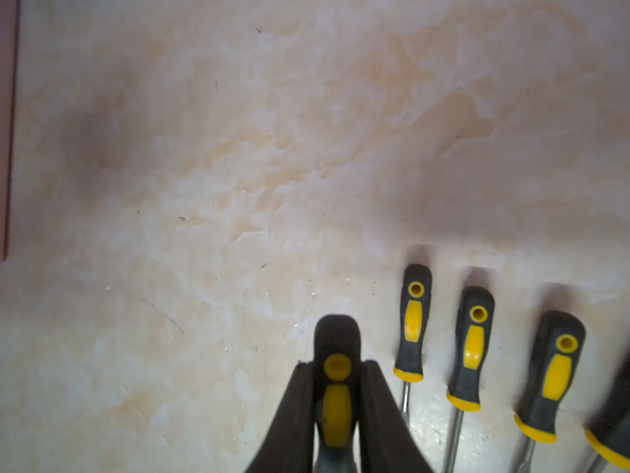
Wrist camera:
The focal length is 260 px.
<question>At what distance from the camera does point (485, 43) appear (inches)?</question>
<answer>5.7 inches</answer>
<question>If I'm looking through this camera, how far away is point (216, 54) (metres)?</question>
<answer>0.207 metres</answer>
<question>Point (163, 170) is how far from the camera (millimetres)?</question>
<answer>224 millimetres</answer>
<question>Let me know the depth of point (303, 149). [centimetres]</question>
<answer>18.2 centimetres</answer>
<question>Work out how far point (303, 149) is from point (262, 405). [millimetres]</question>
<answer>171 millimetres</answer>
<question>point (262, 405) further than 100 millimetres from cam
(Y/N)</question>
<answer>Y</answer>
